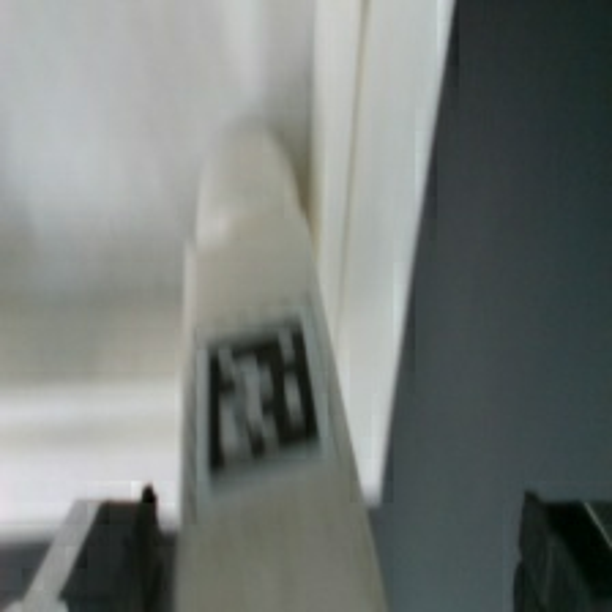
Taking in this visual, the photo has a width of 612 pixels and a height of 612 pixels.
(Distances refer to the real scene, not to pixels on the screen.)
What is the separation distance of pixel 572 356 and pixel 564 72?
0.09 m

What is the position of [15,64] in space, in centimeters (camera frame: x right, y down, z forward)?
(-8.2, -3.7, 11.9)

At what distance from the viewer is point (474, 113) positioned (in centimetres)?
14.9

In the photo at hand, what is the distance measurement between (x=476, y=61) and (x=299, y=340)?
0.301ft

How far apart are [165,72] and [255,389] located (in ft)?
0.23

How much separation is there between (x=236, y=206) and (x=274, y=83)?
3.0 centimetres

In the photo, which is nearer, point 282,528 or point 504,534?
point 282,528

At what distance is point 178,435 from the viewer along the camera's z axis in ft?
0.45

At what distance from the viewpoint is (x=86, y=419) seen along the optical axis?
0.13m

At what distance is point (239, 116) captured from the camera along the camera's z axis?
0.441ft

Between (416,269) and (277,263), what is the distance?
8.3 centimetres

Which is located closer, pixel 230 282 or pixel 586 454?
pixel 230 282

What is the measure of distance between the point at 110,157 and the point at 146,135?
0.038 ft

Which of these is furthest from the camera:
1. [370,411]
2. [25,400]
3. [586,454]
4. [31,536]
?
[586,454]

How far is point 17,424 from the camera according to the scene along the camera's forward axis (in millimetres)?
128

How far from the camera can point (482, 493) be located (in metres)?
0.23

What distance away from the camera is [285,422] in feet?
0.27

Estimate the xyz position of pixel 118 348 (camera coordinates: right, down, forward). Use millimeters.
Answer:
(-60, 8, 136)

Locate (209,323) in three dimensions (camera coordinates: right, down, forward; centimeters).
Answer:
(-2.2, 0.3, 9.4)

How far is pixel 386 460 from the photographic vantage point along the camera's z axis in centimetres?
20.6

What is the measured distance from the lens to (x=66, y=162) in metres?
0.13

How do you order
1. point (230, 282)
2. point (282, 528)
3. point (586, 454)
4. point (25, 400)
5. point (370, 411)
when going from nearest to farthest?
point (282, 528) → point (230, 282) → point (25, 400) → point (370, 411) → point (586, 454)

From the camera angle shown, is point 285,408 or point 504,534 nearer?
point 285,408
